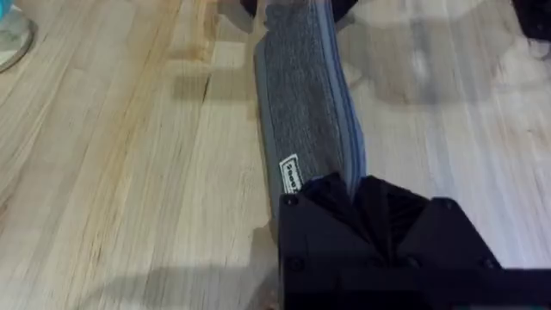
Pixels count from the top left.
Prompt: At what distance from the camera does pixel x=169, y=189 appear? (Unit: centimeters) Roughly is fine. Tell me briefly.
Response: Pixel x=169, y=189 has a depth from the camera of 27 centimeters.

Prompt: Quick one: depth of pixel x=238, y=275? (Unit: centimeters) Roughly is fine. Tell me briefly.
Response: Along the camera's viewing axis, pixel x=238, y=275 is 25 centimeters out.

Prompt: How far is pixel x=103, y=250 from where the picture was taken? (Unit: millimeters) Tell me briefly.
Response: The camera is separated from pixel x=103, y=250 by 247 millimeters.

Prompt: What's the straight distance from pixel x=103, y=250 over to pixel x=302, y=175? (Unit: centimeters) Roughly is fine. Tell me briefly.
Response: A straight line from pixel x=103, y=250 to pixel x=302, y=175 would be 17 centimeters long.

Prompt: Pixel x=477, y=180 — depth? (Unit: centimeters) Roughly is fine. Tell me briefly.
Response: Along the camera's viewing axis, pixel x=477, y=180 is 31 centimeters out.

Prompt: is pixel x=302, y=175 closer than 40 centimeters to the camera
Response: yep

